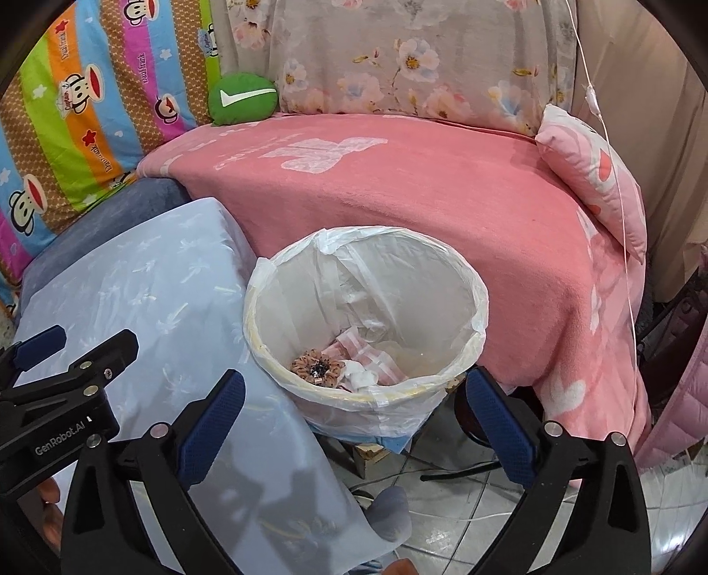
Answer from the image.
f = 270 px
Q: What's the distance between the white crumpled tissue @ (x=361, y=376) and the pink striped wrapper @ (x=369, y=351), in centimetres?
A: 7.8 cm
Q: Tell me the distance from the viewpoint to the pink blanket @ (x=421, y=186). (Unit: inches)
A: 15.8 in
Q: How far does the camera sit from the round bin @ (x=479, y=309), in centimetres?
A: 25.2 cm
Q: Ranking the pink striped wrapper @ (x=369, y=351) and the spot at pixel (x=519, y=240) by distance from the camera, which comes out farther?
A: the pink striped wrapper @ (x=369, y=351)
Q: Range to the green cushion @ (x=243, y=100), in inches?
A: 37.8 in
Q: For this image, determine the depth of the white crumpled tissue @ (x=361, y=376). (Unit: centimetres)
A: 36.3 cm
